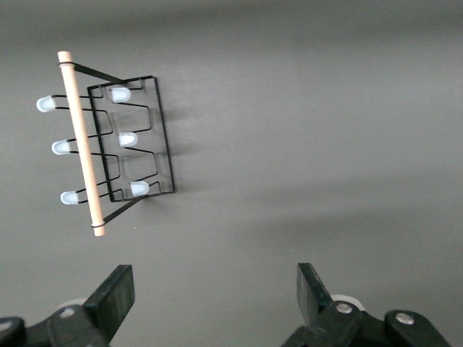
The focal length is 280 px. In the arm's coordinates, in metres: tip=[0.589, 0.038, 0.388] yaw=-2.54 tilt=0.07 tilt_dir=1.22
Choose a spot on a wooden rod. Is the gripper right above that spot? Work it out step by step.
Wooden rod: pixel (68, 72)
Going straight down, the gripper lands at: (239, 183)
Gap right in the picture ~ -0.204 m
Gap up in the picture ~ 0.171 m
Picture right, in the arm's axes = (cos(yaw), sin(yaw)) = (cos(-2.54), sin(-2.54)) = (-0.824, -0.566)
Picture up, in the arm's axes = (-sin(yaw), cos(yaw)) = (0.566, -0.824)
Move = gap right * picture right + gap up * picture up = -0.204 * (-0.824, -0.566) + 0.171 * (0.566, -0.824) = (0.265, -0.025) m
New position = tip + move = (0.589, 0.038) + (0.265, -0.025) = (0.854, 0.013) m
Distance to move = sqrt(0.265**2 + (-0.025)**2) = 0.266 m
Lined up (within 0.02 m)? 0.266 >= 0.02, so no
